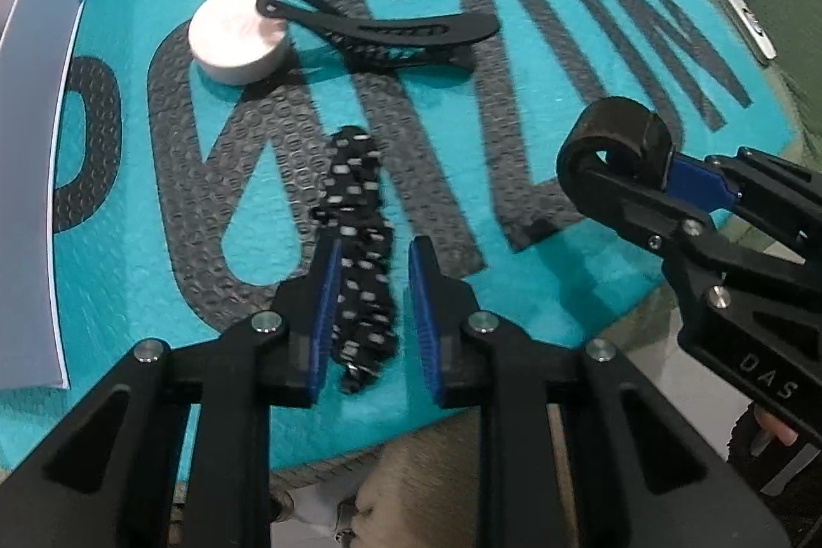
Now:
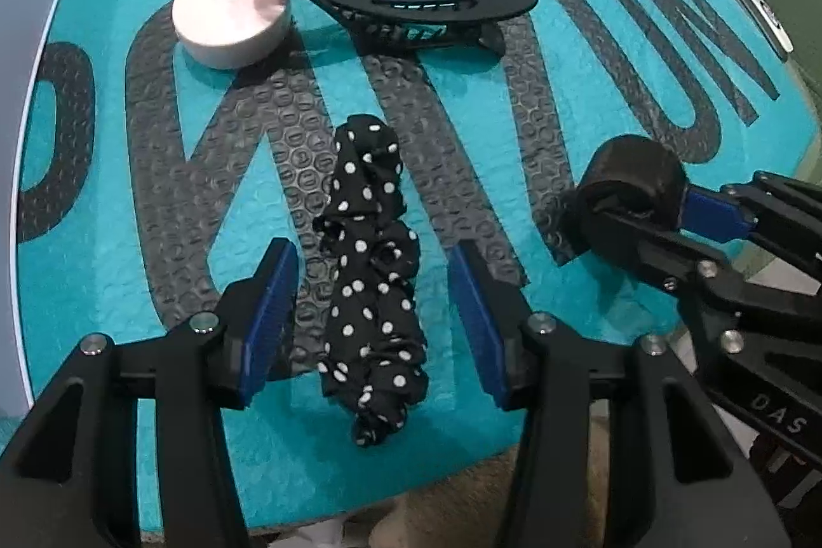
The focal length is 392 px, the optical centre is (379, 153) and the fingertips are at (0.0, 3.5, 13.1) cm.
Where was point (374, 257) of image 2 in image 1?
[359, 240]
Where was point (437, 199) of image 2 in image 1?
[410, 195]
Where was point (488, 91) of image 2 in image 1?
[459, 104]
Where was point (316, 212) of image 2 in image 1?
[310, 205]
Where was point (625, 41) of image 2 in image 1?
[594, 55]
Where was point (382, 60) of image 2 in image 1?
[368, 77]
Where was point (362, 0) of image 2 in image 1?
[350, 27]
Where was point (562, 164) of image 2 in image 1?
[522, 167]
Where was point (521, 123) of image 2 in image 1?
[487, 130]
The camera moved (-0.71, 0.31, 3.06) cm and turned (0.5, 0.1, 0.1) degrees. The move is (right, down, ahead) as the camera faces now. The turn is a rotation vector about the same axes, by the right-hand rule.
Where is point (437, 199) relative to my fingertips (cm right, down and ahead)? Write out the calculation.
Same point in image 1: (410, 195)
Lens distortion: small
Corrected for the turn = (410, 195) rotated by (-0.5, -0.1, -0.1) degrees = (409, 198)
Shift in x = 409 − 437 = -28 px
Pixels from centre = 409 − 379 = 30 px
Depth = (focal length × move right − pixels from centre × move ahead) / shift = (392 × (-0.71) − 30 × 3.06) / (-28) = (-278.32 − 91.8) / (-28) = -370.12 / (-28) = 13.2 cm
Right of the camera = (x − centre x) × depth / focal length = (437 − 379) × 13.2 / 392 = 2.0 cm
Down from the camera = (y − centre y) × depth / focal length = (199 − 153) × 13.2 / 392 = 1.5 cm
From the fingertips = (right, down, depth) − fingertips = (2.0, 1.5, 13.2) − (0.0, 3.5, 13.1) = (2.0, -2.0, 0.1) cm
If I closed now, would that point be between the fingertips? no
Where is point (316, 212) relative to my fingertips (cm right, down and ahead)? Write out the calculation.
Same point in image 1: (310, 205)
Lens distortion: small
Corrected for the turn = (310, 205) rotated by (-0.5, -0.1, -0.1) degrees = (309, 209)
Shift in x = 309 − 316 = -7 px, too small to triangulate
Depth by eye ≈ 13.8 cm
Right of the camera = (x − centre x) × depth / focal length = (316 − 379) × 13.8 / 392 = -2.2 cm
Down from the camera = (y − centre y) × depth / focal length = (212 − 153) × 13.8 / 392 = 2.1 cm
From the fingertips = (right, down, depth) − fingertips = (-2.2, 2.1, 13.8) − (0.0, 3.5, 13.1) = (-2.2, -1.4, 0.7) cm
If I closed now, would that point be between the fingertips? maybe
